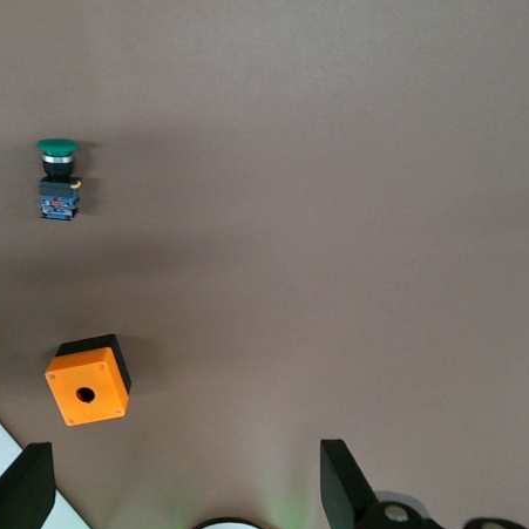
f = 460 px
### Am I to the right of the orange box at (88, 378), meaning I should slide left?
yep

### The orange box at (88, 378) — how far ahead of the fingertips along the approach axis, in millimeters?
340 mm

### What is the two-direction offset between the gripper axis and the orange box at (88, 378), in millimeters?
131 mm to the left, then 87 mm down

